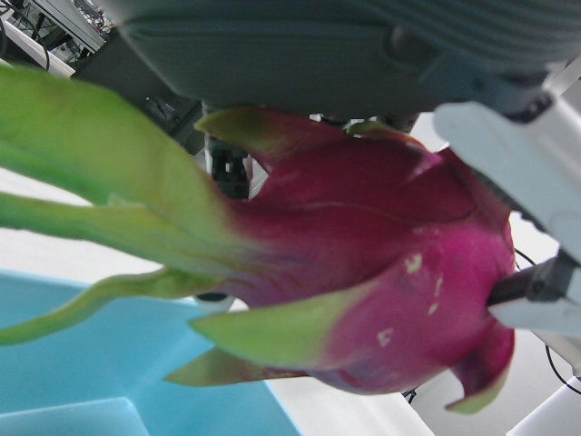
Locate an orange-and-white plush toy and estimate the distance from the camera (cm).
No orange-and-white plush toy in view, so I can't say.
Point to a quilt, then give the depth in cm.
I don't see the quilt anywhere in the frame.
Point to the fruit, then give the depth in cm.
x=381, y=272, 12.1 cm
